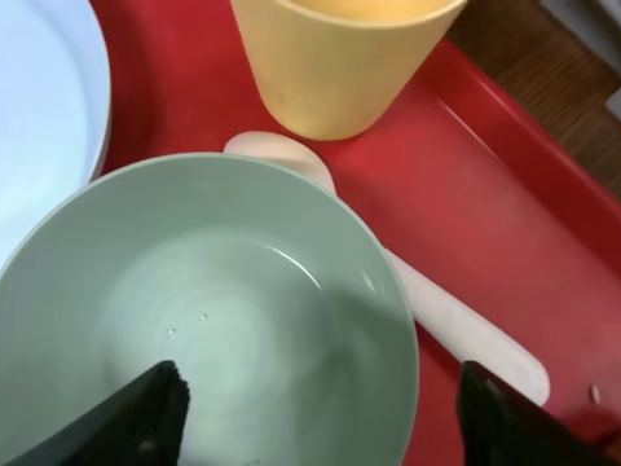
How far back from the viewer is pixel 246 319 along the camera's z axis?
0.159m

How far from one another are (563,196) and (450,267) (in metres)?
0.059

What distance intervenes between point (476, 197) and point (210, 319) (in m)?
0.121

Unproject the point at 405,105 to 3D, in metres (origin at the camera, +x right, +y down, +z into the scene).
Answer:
(0.043, -0.057, 0.188)

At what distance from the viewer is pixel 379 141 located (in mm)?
183

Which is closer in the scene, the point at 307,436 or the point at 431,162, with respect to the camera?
the point at 307,436

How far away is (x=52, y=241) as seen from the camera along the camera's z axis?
12.7 cm

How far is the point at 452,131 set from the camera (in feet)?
0.611

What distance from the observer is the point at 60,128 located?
17.5 cm

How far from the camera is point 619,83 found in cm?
19.7

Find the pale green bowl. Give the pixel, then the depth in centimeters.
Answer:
[206,298], 15.9 centimeters

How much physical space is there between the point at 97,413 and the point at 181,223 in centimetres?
8.8

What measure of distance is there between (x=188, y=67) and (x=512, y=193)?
153 mm

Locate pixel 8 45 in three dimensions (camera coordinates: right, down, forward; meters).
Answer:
(-0.129, -0.080, 0.182)

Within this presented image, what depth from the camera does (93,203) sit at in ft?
0.429

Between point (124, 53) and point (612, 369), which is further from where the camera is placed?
point (124, 53)

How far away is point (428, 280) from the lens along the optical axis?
0.167 meters
